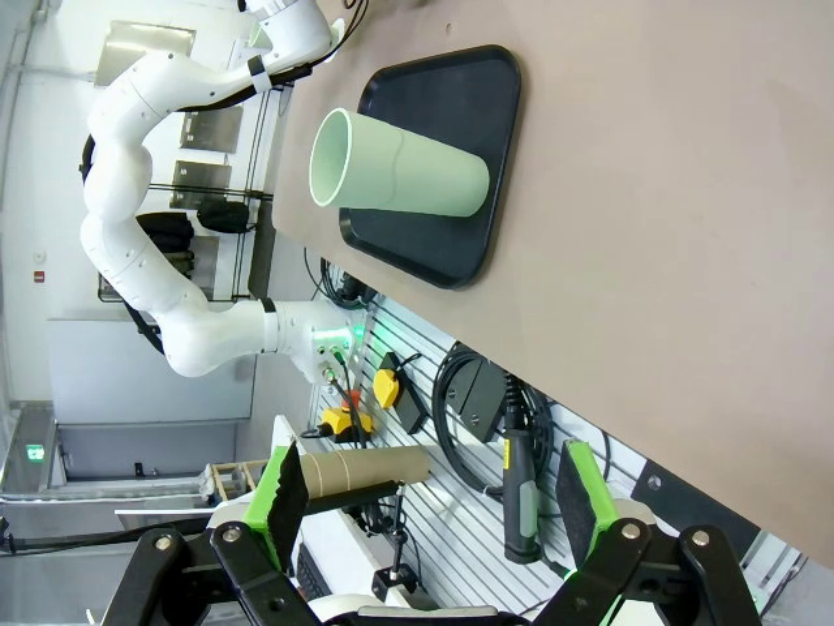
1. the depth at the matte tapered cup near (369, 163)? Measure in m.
0.366 metres
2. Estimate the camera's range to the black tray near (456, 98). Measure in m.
0.495 metres
